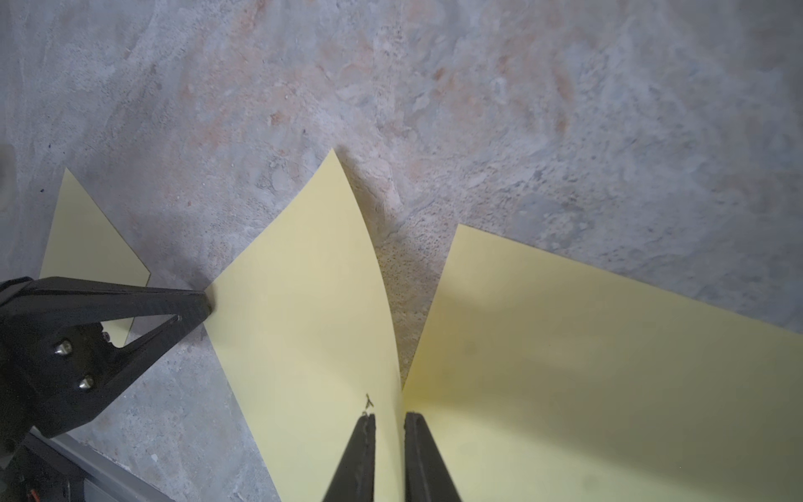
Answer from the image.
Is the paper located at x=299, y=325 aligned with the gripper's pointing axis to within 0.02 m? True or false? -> False.
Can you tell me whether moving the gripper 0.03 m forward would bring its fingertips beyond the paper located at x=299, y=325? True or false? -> False.
